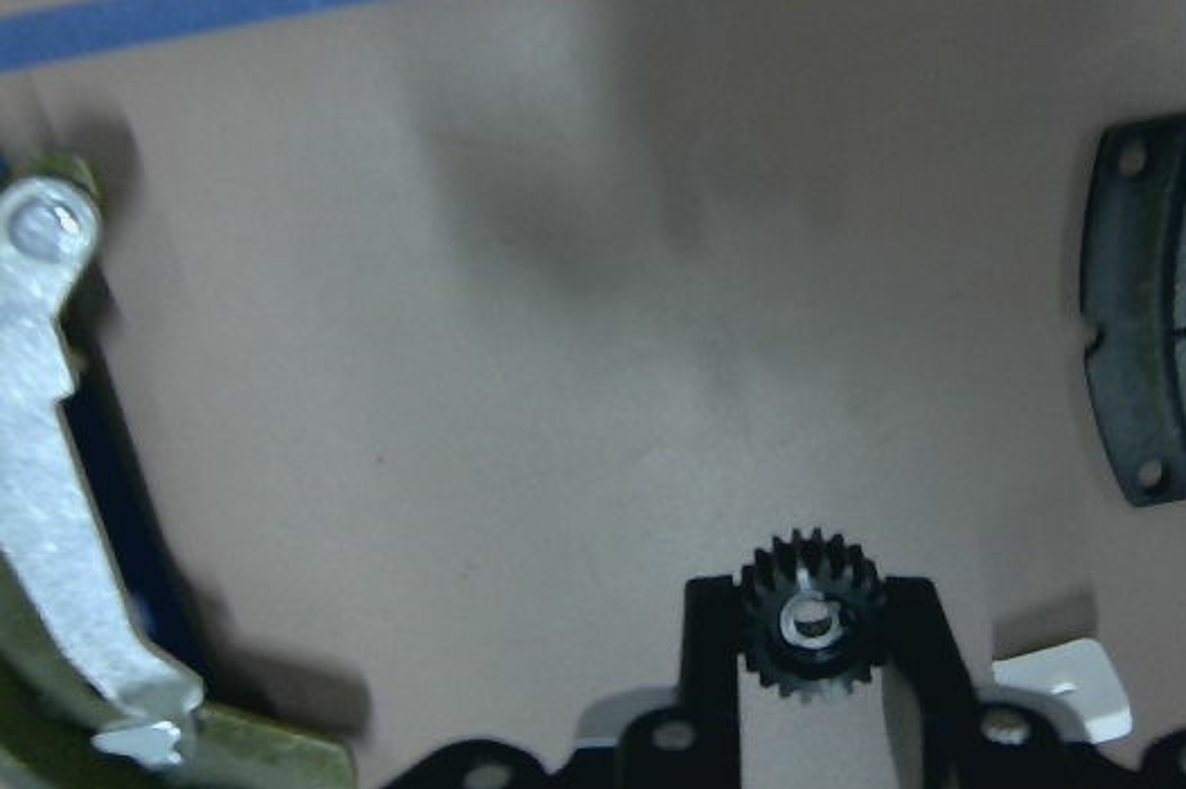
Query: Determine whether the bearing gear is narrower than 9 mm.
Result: No
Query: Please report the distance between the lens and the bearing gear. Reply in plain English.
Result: The distance between the camera and the bearing gear comes out to 147 mm.
